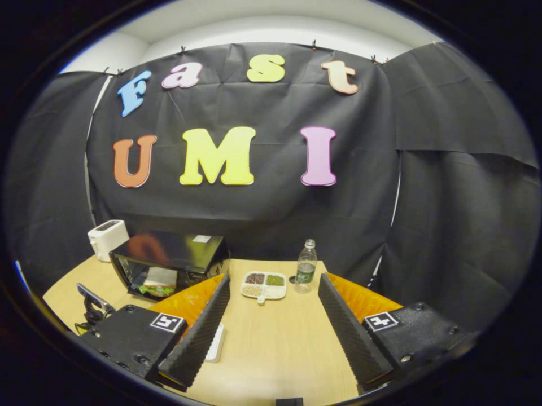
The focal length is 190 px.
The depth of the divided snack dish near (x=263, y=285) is 60 centimetres.
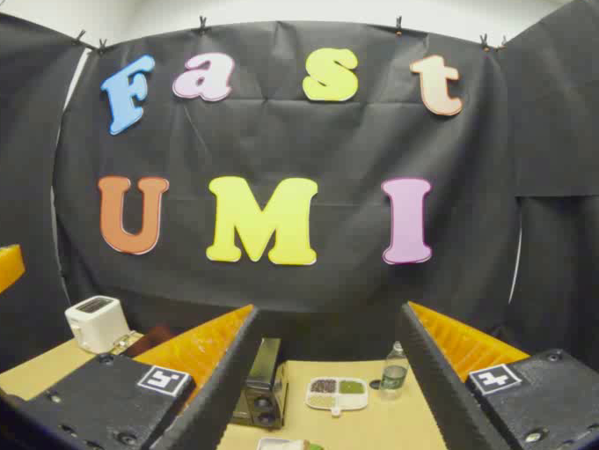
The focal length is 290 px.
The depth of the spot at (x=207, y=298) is 88 centimetres.
